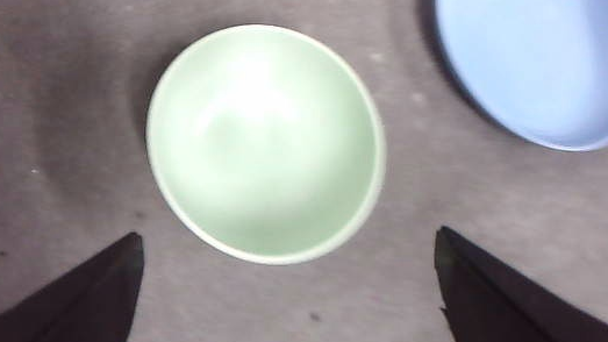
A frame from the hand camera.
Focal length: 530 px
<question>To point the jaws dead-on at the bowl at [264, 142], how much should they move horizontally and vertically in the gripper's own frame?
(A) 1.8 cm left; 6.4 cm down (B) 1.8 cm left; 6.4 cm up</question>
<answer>A</answer>
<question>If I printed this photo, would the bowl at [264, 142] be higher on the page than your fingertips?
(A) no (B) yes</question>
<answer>B</answer>
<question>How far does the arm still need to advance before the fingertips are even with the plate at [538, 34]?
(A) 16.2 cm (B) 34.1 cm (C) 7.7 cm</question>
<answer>B</answer>
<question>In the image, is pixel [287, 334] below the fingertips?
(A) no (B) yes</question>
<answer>B</answer>
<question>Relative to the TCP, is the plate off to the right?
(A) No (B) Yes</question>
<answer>B</answer>
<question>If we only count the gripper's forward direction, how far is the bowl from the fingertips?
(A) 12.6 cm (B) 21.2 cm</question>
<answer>B</answer>
